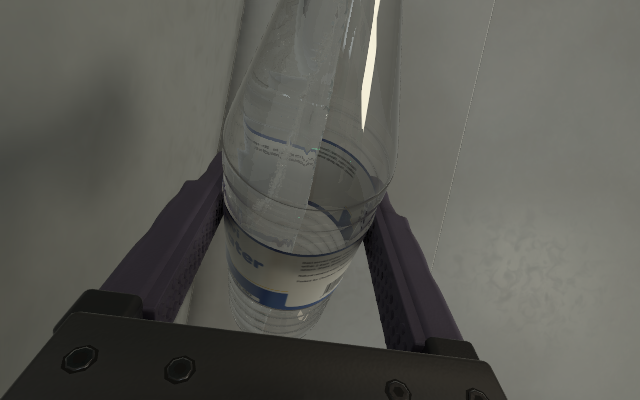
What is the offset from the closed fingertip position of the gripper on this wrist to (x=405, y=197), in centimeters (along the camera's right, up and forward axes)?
(16.6, -0.7, 41.9)

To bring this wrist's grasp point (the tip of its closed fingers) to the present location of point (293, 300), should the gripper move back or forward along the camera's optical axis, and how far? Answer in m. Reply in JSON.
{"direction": "back", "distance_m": 0.029}

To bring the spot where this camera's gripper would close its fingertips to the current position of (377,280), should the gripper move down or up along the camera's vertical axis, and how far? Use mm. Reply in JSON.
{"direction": "down", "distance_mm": 40}

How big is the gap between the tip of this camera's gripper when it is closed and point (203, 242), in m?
0.071

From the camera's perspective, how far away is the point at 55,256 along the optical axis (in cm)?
17.9

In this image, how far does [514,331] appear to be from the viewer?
0.637m

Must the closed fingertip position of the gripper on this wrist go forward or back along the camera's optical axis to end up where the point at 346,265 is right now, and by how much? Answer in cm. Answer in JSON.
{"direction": "back", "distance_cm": 3.1}

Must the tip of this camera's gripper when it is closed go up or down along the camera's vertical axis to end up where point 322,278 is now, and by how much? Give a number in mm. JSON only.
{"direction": "down", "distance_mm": 43}

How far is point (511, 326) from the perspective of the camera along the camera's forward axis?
2.085 feet

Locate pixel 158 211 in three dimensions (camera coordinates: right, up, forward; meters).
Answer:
(-0.162, -0.012, 0.323)

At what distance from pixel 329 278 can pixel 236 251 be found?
0.039 m

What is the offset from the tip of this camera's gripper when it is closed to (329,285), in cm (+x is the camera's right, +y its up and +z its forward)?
(1.4, -4.9, -2.7)

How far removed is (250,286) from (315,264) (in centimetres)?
3.8

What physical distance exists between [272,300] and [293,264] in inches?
1.35

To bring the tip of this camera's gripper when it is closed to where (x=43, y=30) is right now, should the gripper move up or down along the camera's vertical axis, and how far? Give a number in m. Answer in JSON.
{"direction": "up", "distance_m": 0.063}

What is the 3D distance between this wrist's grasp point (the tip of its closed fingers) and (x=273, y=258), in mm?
63

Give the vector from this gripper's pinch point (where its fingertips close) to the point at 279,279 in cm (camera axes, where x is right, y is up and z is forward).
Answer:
(-0.6, -4.2, -4.3)

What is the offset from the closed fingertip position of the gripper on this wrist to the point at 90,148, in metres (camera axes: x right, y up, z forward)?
(-0.126, 0.019, 0.023)

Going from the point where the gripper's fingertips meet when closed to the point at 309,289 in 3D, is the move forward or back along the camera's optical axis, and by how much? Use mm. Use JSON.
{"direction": "back", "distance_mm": 34}

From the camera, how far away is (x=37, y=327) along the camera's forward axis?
0.575 feet
